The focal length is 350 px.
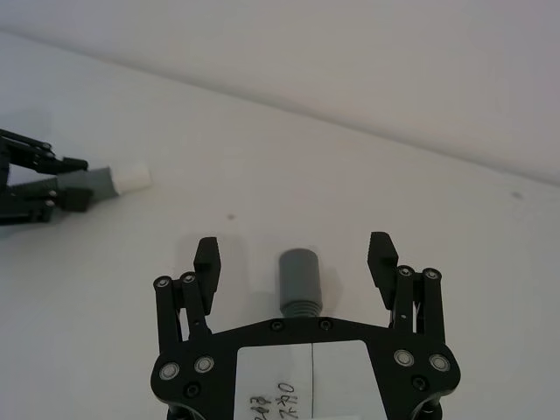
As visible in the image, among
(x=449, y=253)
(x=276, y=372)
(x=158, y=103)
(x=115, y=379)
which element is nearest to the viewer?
(x=276, y=372)

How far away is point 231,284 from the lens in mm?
237

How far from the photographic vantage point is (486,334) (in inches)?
9.10

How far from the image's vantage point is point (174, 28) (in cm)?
36.5

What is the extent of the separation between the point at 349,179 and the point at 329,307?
0.426 feet

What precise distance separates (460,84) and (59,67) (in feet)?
1.436

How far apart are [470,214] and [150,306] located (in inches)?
10.70

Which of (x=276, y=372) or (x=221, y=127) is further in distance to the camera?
(x=221, y=127)

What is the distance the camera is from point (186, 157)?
318 millimetres

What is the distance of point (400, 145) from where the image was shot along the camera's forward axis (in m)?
0.364

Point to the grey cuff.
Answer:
[299,279]

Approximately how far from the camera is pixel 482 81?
12.11 inches

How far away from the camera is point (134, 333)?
0.688 feet

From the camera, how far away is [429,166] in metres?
0.343

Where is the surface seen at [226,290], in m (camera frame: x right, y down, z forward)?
(-0.038, 0.055, 0.234)

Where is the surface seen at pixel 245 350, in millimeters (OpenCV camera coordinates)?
(-11, 44, 107)

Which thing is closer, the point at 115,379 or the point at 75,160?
the point at 115,379

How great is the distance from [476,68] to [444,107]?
0.140ft
